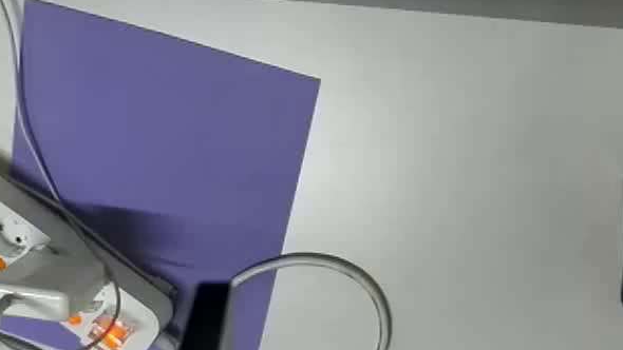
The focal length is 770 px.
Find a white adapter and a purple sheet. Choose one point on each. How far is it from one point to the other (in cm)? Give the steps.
White adapter: pixel (49, 265), depth: about 64.9 cm
Purple sheet: pixel (171, 120), depth: about 65.4 cm
Offset in the image plane: about 15.9 cm
Depth offset = 65.4 - 64.9 = 0.5 cm
Total distance = sqrt(offset in the image plane^2 + depth offset^2) = sqrt(15.9^2 + 0.5^2) = 15.9 cm
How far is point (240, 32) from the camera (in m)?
0.615
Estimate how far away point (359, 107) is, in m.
0.616
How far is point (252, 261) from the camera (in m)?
0.684
